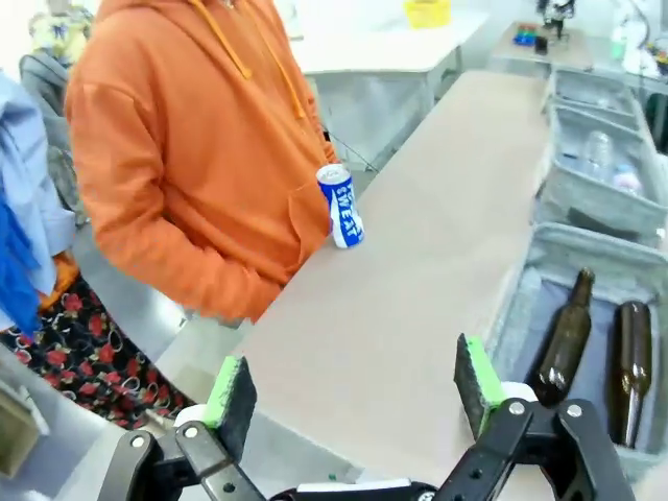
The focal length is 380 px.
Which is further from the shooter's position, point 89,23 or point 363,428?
point 89,23

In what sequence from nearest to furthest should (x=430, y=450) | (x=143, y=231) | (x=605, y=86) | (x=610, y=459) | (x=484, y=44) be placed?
(x=610, y=459), (x=430, y=450), (x=143, y=231), (x=605, y=86), (x=484, y=44)

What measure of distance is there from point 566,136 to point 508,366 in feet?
1.752

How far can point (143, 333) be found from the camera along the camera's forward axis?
1699mm

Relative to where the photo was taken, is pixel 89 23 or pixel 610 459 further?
pixel 89 23

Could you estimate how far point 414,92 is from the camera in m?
2.614

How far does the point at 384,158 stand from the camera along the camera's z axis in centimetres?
245.8

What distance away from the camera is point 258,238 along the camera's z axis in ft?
1.981

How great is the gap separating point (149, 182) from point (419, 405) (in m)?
0.438

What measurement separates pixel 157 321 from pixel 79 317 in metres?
1.014

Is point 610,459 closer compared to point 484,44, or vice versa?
point 610,459

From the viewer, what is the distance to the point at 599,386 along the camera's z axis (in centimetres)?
34.5

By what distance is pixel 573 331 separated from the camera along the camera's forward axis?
35.5 cm

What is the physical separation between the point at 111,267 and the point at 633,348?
2.595 metres

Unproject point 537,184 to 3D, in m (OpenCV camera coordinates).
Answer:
(0.362, -0.130, 0.605)

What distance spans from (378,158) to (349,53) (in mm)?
960

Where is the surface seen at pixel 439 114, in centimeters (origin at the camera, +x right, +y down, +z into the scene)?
(26.8, -36.4, 89.8)

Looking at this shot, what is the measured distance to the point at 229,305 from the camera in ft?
1.913

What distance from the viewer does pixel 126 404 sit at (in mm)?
1007

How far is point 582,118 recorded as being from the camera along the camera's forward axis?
613 mm

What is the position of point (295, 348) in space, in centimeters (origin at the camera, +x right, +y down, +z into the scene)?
(-5.2, 12.1, 48.9)

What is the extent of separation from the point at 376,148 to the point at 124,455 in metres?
2.475

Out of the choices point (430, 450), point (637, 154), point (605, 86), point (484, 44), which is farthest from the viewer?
point (484, 44)
